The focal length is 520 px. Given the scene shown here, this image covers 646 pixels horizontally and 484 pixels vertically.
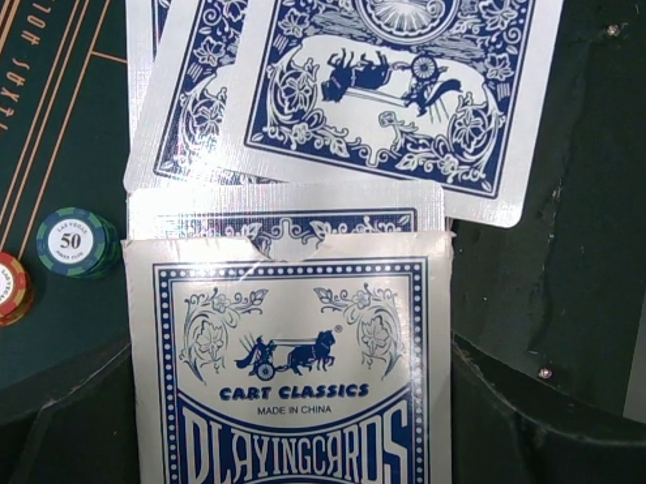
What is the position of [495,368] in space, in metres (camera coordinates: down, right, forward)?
(0.025, 0.034, 0.100)

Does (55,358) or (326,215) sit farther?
(55,358)

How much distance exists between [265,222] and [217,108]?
0.025 meters

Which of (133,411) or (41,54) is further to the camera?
(41,54)

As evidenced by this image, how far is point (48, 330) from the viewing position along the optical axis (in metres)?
0.312

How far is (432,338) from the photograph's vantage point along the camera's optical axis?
104 millimetres

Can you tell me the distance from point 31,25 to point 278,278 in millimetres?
334

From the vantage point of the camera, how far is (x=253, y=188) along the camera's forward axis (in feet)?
0.340

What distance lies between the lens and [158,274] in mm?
102

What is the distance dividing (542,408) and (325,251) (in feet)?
0.158

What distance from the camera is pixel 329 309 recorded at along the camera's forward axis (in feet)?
0.338

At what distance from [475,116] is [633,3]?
1.165 feet

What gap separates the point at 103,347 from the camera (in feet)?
0.348

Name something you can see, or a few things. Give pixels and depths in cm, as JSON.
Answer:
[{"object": "card box", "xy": [294, 386], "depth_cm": 10.2}]

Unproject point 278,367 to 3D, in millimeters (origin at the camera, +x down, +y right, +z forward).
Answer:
(25, -9, 102)

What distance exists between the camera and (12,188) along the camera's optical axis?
1.060 feet

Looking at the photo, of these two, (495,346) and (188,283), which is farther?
(495,346)

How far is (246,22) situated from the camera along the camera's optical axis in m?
0.107
